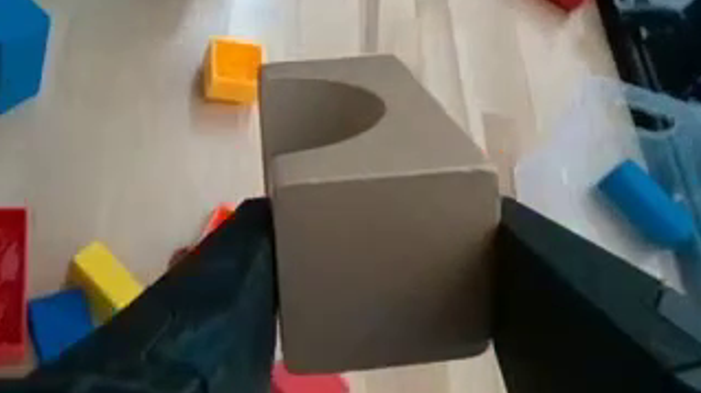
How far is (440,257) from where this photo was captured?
0.095 meters

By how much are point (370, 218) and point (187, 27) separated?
1.253ft

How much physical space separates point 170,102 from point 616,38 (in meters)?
0.414

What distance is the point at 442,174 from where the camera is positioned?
9.1 cm

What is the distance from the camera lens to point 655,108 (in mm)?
486

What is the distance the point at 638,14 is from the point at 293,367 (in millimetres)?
622

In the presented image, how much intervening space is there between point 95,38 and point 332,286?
0.362 metres

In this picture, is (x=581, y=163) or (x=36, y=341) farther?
(x=581, y=163)

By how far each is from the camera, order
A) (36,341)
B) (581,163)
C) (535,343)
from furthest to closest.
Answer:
(581,163)
(36,341)
(535,343)

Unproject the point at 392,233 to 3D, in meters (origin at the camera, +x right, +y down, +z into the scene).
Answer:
(0.005, 0.005, 0.093)

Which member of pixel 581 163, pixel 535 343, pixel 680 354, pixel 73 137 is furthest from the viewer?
pixel 581 163

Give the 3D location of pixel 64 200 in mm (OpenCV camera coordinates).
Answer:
(-144, 2, 352)

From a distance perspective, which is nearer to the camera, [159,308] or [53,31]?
[159,308]

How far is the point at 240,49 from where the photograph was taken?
42.1 centimetres

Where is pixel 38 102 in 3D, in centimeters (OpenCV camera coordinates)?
(-16.8, -5.1, 37.2)

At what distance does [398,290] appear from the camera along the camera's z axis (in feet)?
0.314

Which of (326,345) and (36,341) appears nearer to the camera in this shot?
(326,345)

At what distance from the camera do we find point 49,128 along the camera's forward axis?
0.366m

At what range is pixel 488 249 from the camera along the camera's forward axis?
97 millimetres

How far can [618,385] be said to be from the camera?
0.069m

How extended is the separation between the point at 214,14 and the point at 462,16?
0.696 feet

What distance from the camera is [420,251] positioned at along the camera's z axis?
9.4 cm
